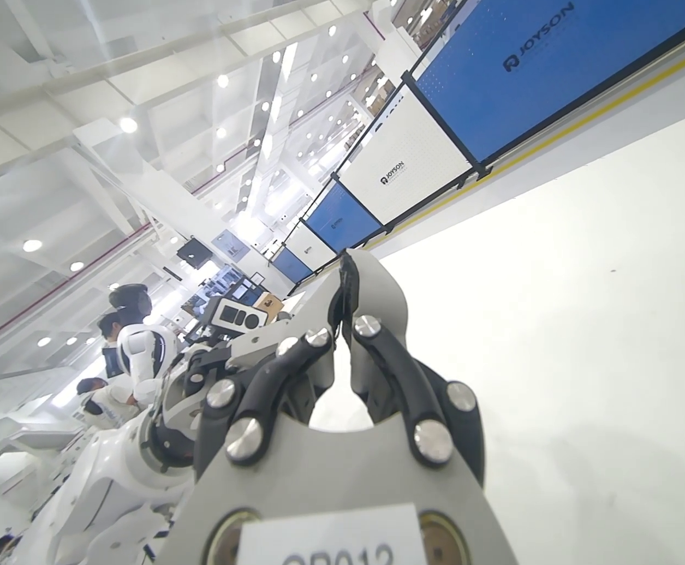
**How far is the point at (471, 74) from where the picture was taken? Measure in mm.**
Around 1763 millimeters.

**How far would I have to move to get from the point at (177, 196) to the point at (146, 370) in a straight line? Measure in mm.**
Approximately 4702 millimeters.

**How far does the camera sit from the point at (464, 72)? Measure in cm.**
Roughly 177.1 centimeters from the viewpoint.

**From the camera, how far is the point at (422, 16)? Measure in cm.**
Estimated at 680.9 centimeters.

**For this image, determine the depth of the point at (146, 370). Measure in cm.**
It's about 136.5 centimeters away.

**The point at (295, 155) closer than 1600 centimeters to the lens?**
Yes

